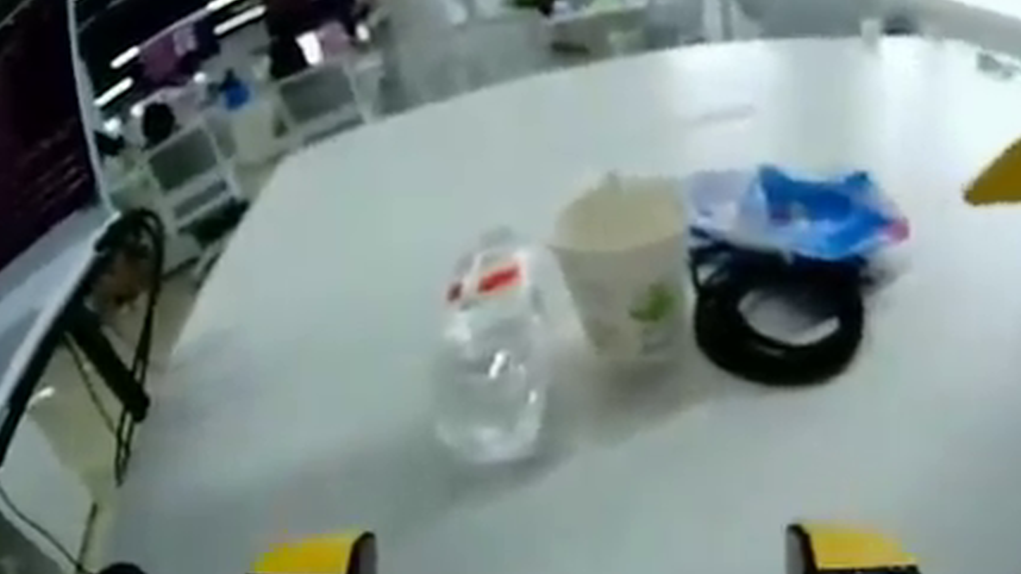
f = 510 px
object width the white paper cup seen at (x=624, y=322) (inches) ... 2.2
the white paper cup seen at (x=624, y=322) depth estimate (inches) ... 9.6
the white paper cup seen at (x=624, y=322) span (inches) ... 3.9
